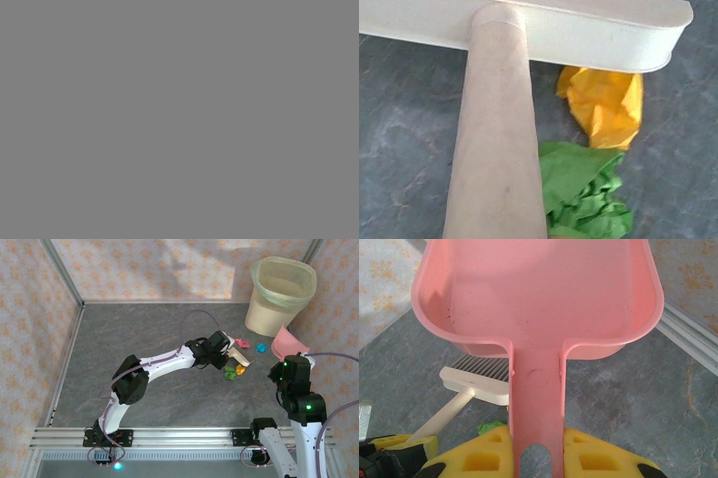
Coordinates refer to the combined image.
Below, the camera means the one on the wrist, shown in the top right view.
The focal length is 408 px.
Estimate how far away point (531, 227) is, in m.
0.082
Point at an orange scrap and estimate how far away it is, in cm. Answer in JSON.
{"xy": [605, 105], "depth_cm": 20.3}
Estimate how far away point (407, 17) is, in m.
0.149
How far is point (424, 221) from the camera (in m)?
0.195
